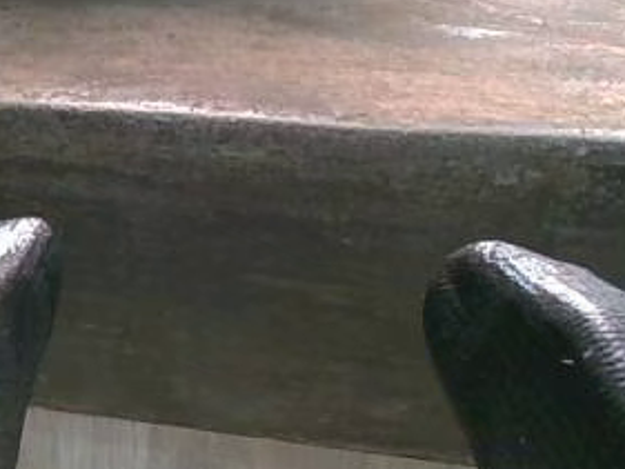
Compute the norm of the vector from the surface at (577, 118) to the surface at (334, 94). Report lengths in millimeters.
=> Around 41 millimeters.
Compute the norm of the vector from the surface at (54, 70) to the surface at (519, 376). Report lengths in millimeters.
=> Around 114 millimeters.
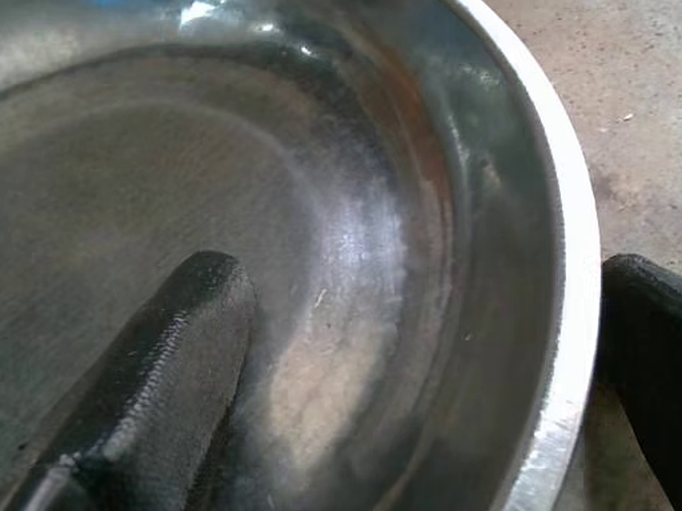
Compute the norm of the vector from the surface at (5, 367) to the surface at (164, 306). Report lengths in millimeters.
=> Around 52 millimeters.
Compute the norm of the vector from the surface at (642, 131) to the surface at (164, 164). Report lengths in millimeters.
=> Around 117 millimeters.
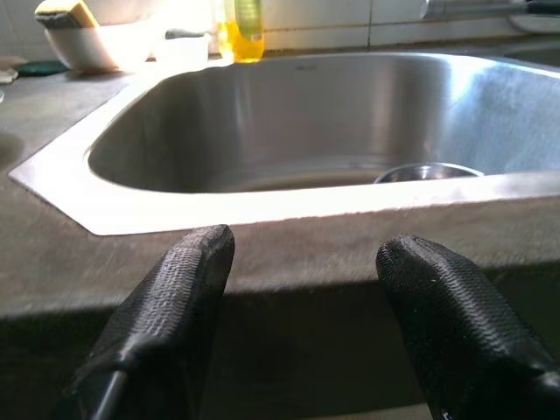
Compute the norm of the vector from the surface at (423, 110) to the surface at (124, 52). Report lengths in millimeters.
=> Around 435 millimeters.
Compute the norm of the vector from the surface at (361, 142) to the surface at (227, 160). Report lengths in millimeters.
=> Around 227 millimeters.
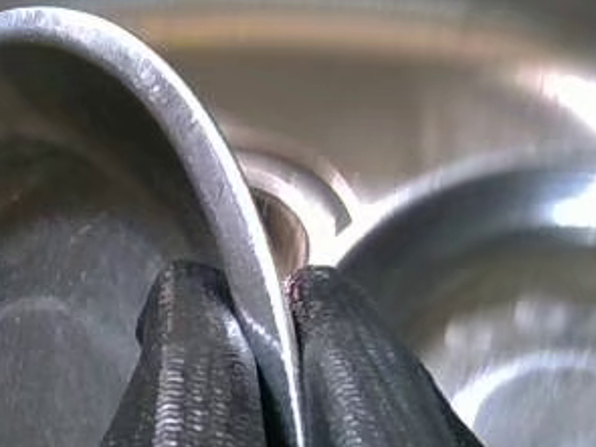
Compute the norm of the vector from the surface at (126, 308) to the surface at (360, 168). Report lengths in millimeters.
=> Around 205 millimeters.
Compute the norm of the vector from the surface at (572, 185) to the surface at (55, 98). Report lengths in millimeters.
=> Around 155 millimeters.
